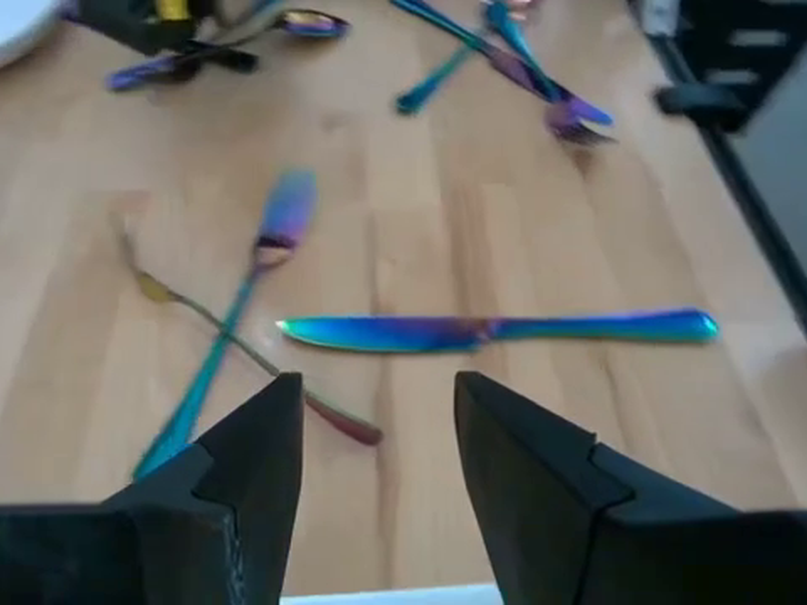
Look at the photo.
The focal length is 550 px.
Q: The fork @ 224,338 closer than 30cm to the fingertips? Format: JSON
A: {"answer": true}
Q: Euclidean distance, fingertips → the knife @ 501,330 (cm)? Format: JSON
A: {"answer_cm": 19.4}
